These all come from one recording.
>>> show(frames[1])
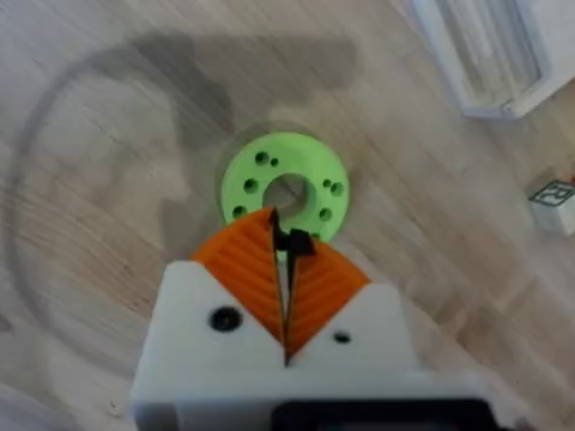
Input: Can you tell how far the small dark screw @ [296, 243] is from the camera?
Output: The scene depth at the small dark screw @ [296, 243] is 18.7 centimetres.
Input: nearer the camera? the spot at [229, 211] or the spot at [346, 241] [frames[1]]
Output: Looking at the spot at [229, 211] and the spot at [346, 241], the camera sits closer to the spot at [229, 211].
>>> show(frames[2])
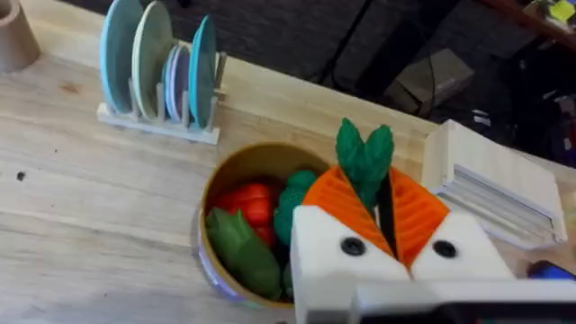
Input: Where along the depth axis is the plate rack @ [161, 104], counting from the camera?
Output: The plate rack @ [161, 104] lies at roughly 33.2 centimetres from the camera.
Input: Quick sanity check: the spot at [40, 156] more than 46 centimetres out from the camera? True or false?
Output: false
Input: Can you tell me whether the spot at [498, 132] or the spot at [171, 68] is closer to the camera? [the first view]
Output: Of the spot at [498, 132] and the spot at [171, 68], the shallower in depth is the spot at [171, 68].
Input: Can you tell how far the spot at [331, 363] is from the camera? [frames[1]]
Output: The range from the camera to the spot at [331, 363] is 13.2 centimetres.
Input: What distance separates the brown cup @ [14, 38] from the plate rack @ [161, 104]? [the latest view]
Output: Between the brown cup @ [14, 38] and the plate rack @ [161, 104], the distance is 15.8 centimetres.
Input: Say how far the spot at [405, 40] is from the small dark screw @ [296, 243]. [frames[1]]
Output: The spot at [405, 40] and the small dark screw @ [296, 243] are 19.4 centimetres apart.
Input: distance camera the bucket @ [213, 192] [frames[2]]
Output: The bucket @ [213, 192] lies at roughly 27.6 centimetres from the camera.
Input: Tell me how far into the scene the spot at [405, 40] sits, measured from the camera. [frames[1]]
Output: Measured from the camera, the spot at [405, 40] is 30.4 centimetres away.
